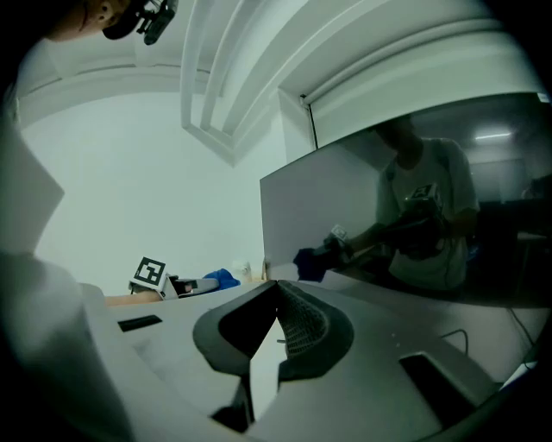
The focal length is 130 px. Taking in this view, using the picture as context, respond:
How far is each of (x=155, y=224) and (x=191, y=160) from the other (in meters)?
0.633

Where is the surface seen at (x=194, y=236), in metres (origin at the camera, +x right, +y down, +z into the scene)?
(-0.698, 0.158, 0.994)

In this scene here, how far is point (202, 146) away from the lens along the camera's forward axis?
3.456 feet

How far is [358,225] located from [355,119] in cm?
58.3

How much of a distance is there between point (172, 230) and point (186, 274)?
0.395 metres

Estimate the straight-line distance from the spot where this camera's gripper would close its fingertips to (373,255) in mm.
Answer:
145

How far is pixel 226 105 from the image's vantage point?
851mm

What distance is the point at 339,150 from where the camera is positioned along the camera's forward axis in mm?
184

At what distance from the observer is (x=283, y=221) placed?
33.0 centimetres

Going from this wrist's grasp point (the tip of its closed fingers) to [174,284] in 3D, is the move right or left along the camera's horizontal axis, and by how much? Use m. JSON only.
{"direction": "left", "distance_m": 0.198}

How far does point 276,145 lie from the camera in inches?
23.90

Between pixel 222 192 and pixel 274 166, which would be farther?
pixel 222 192

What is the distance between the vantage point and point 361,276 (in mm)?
163

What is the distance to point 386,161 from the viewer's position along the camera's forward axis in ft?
0.419

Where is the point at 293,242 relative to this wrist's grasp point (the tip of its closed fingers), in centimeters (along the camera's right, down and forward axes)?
(4.6, 0.4, 19.2)

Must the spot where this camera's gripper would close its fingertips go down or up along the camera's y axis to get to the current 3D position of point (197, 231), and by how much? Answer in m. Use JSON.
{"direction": "down", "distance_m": 0.069}

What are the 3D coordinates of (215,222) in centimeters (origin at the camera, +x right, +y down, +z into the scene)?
(-55.1, 4.3, 110.2)

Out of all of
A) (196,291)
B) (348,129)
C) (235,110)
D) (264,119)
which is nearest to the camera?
(196,291)

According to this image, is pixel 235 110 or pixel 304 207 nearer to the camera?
pixel 304 207

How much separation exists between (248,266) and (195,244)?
2.504 feet

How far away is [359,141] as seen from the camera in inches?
6.06

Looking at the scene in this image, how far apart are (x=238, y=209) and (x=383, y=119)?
3.842ft

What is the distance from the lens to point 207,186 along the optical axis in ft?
3.535

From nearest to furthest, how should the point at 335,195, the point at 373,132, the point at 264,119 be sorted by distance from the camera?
the point at 373,132 < the point at 335,195 < the point at 264,119

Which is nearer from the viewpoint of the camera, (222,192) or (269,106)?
(269,106)

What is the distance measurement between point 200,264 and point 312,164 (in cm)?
117.3

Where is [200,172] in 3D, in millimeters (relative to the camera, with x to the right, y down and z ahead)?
(-690, -409, 1048)
